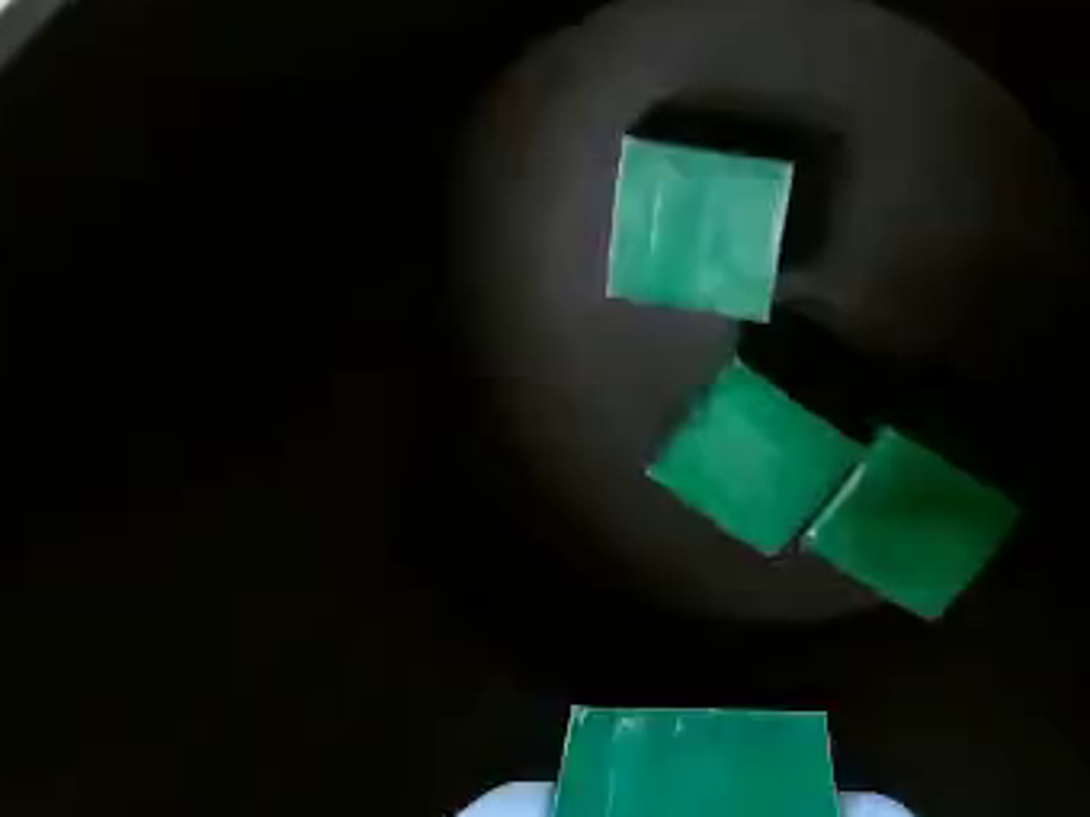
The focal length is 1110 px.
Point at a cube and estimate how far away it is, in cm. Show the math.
Position in the image: (694, 209)
Endpoints: (614, 215), (782, 242)
Apparent span = sqrt((782 - 614)^2 + (242 - 215)^2) = 170 px
Real span ≈ 2.3 cm
Depth = focal length * real span / apparent span = 1110 * 2.3 / 170 = 15.0 cm
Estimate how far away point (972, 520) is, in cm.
15.5
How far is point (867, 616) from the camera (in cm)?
18.5
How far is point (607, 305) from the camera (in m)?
0.172
